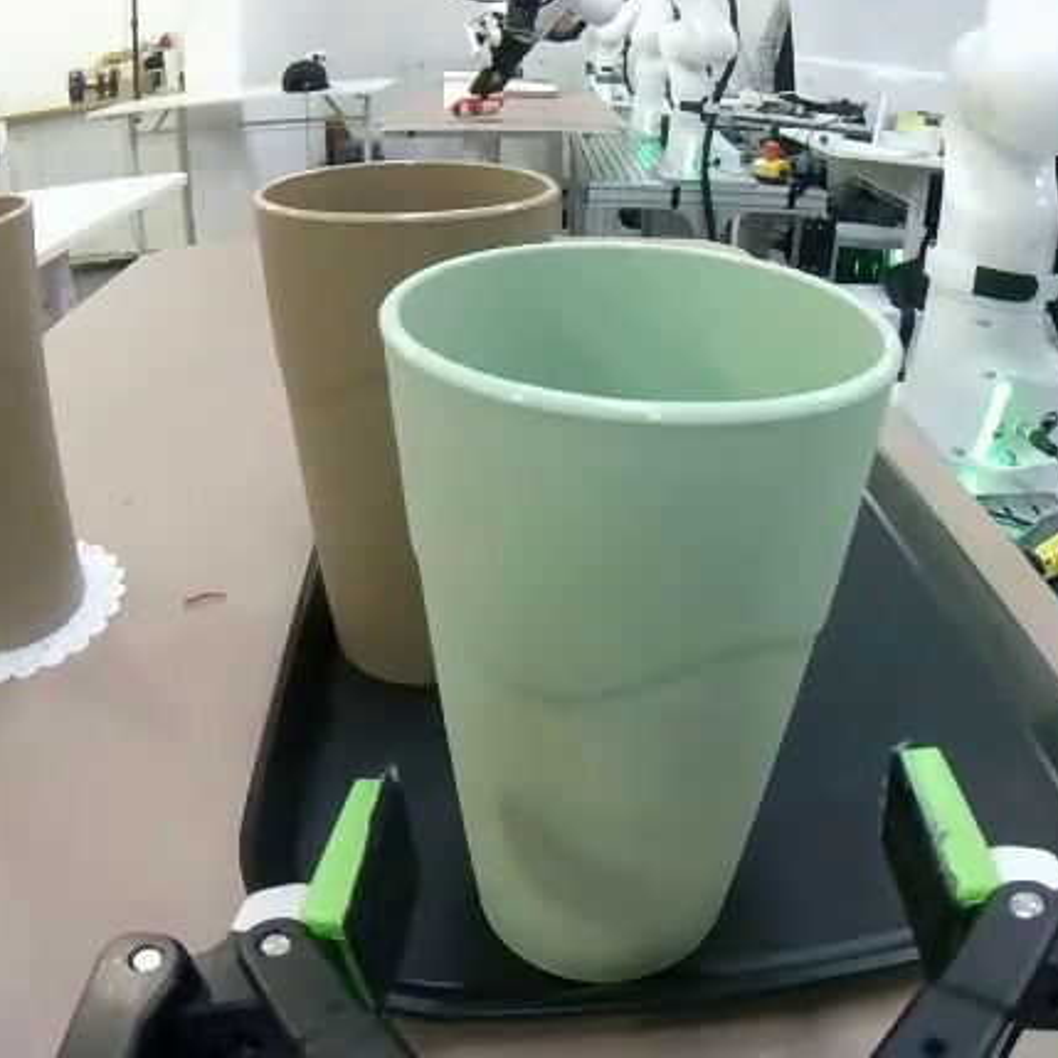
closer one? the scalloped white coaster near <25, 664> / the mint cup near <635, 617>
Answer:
mint cup
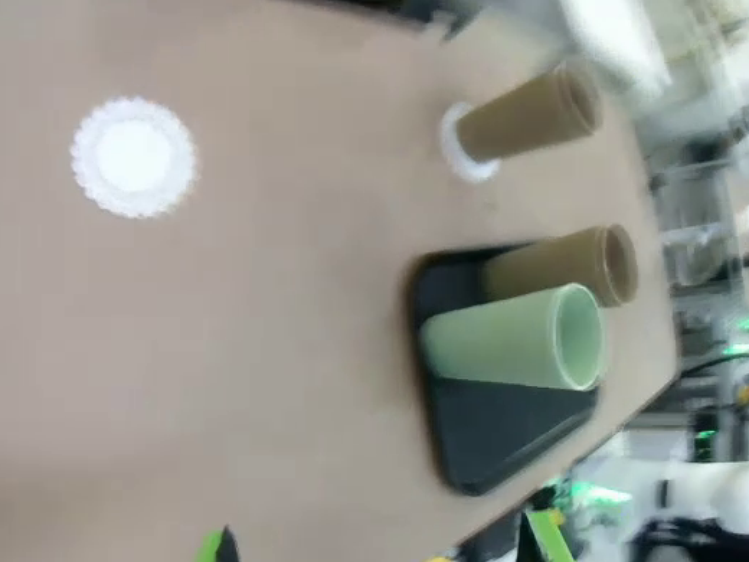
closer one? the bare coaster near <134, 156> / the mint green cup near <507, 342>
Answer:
bare coaster
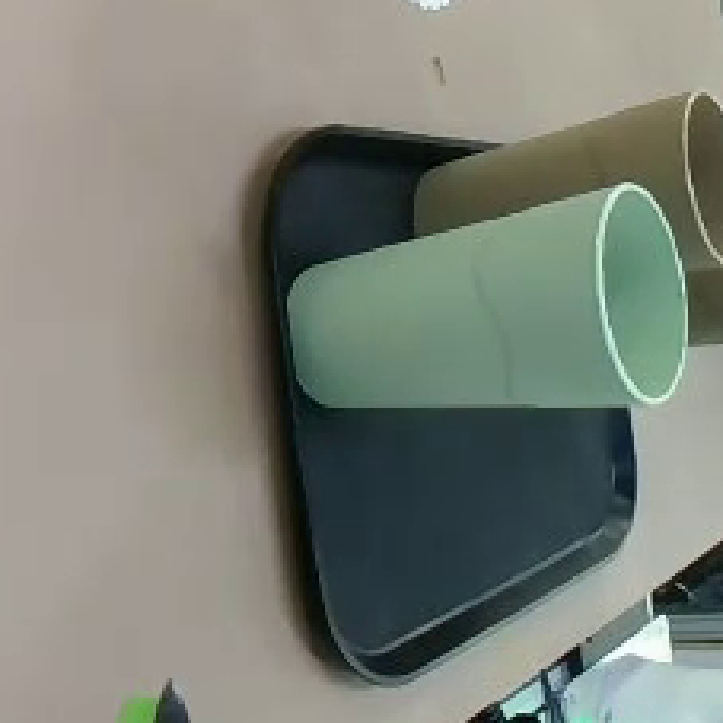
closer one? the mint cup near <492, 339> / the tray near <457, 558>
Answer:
mint cup
